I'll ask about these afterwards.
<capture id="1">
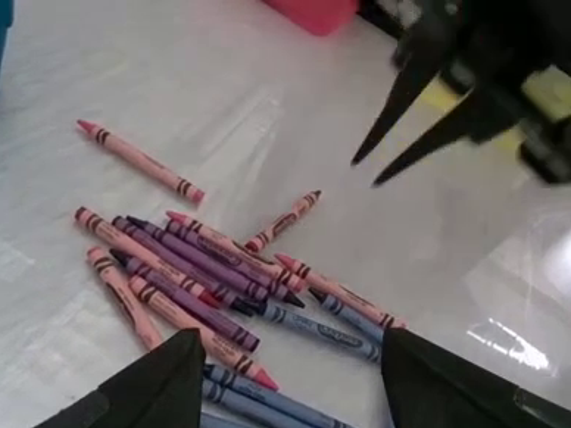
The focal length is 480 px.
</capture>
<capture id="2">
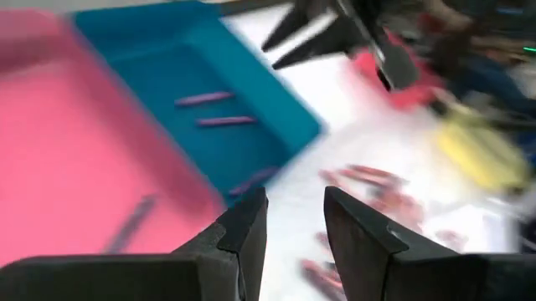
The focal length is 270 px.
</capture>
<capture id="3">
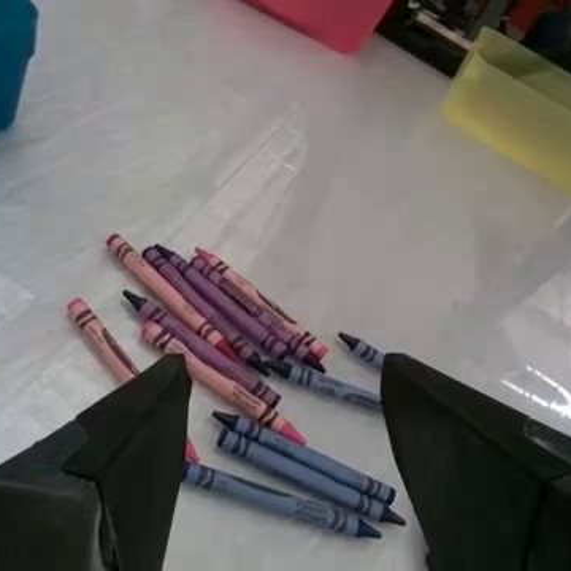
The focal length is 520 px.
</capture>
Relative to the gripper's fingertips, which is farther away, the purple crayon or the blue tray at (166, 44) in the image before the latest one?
the blue tray
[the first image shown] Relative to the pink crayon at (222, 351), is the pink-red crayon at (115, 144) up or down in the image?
up
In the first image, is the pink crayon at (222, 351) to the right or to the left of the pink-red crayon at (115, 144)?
right
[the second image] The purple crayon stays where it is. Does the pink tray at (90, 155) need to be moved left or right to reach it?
right
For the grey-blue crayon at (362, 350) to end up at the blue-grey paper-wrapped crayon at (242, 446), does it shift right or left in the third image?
left
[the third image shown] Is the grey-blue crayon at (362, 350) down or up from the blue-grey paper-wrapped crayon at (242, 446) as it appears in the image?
up
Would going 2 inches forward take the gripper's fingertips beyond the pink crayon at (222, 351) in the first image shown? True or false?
false
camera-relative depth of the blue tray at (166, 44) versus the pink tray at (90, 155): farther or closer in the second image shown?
farther
